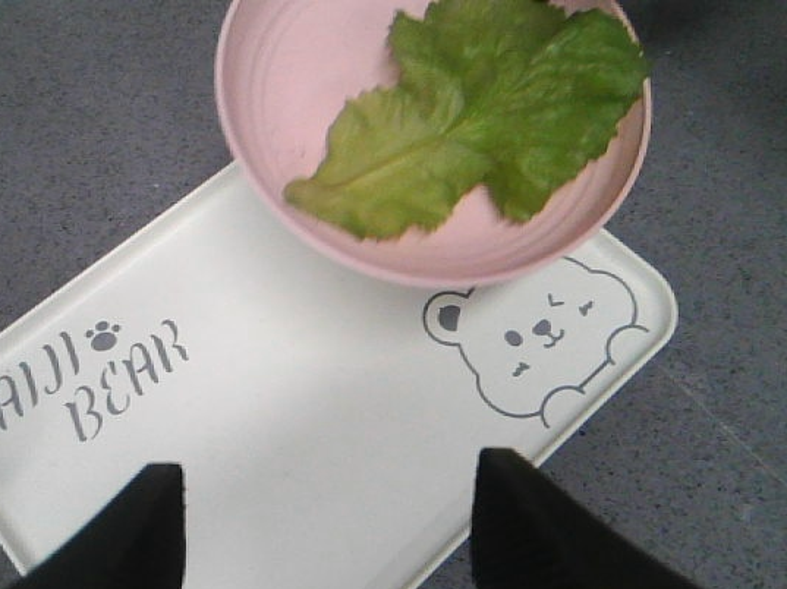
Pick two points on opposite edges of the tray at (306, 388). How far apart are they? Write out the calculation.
Real size ≈ 25.9 cm
Edge pixels: (147, 227), (459, 543)
Size in the image = √((459 - 147)² + (543 - 227)²) = 444 px
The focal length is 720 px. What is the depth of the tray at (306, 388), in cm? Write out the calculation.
Distance from the camera = focal length · real size / size in the image = 720 · 25.9 / 444 = 42.0 cm
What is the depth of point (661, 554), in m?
0.373
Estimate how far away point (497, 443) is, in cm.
39.5
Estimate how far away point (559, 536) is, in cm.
8.9
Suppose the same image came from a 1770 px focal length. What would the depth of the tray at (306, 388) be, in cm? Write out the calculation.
Distance from the camera = focal length · real size / size in the image = 1770 · 25.9 / 444 = 103.2 cm
